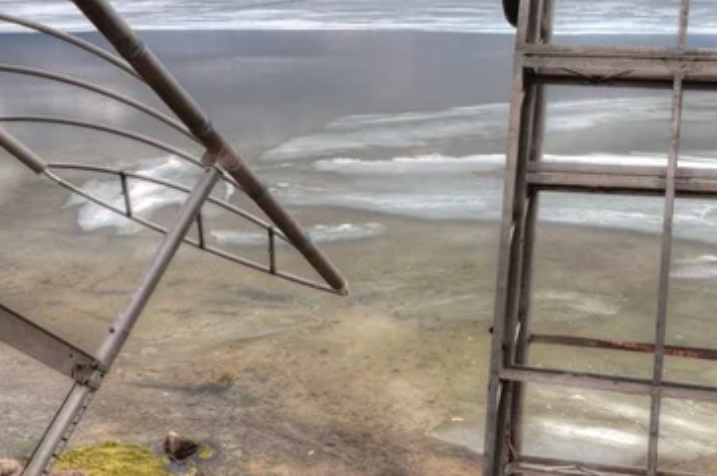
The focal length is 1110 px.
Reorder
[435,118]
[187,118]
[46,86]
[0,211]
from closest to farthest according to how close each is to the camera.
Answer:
[187,118]
[0,211]
[435,118]
[46,86]

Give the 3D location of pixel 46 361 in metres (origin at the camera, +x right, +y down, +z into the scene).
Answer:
(-1.82, 0.73, 6.63)

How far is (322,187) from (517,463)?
1709 cm

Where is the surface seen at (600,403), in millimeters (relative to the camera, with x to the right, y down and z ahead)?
(2902, 1988, 13203)

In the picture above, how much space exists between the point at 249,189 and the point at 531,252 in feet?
7.09

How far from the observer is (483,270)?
17727 millimetres

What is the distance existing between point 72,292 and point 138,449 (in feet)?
17.1

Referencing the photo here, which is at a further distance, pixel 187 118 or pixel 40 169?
pixel 40 169

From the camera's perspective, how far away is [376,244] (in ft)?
62.8

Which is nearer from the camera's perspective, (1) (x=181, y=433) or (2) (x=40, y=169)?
(2) (x=40, y=169)

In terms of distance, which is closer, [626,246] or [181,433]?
[181,433]

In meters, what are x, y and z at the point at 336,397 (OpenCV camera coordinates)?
(-0.26, 1.93, 13.48)

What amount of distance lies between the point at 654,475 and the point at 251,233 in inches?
595

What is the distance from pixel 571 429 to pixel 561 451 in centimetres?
51

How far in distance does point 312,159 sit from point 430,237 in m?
7.15

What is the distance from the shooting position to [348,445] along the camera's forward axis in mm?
12398

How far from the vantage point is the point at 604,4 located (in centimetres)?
7302

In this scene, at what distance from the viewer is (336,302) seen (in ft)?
54.3

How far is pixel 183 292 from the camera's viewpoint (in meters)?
17.2

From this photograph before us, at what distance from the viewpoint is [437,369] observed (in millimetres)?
14097

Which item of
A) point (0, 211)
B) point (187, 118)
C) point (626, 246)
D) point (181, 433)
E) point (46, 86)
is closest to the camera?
point (187, 118)

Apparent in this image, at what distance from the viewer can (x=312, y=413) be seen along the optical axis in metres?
13.1

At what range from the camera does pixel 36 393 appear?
13.9m
